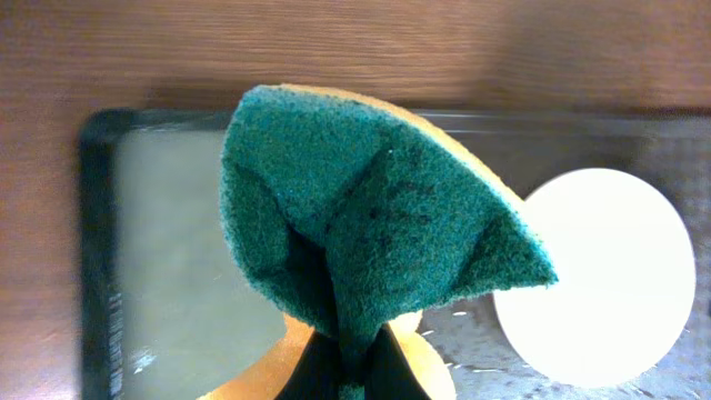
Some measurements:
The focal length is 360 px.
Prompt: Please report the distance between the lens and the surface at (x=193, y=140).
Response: around 11.2 inches

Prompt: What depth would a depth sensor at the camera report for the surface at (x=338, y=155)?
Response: around 2.9 inches

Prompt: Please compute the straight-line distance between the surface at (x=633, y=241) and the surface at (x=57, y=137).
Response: around 19.7 inches

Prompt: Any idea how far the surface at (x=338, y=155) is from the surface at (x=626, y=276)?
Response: around 14.6 inches

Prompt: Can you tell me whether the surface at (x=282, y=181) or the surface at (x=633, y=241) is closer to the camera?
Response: the surface at (x=282, y=181)

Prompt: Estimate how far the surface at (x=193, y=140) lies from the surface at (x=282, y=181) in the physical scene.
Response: around 9.5 inches

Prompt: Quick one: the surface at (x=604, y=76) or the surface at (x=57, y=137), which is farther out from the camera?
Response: the surface at (x=604, y=76)

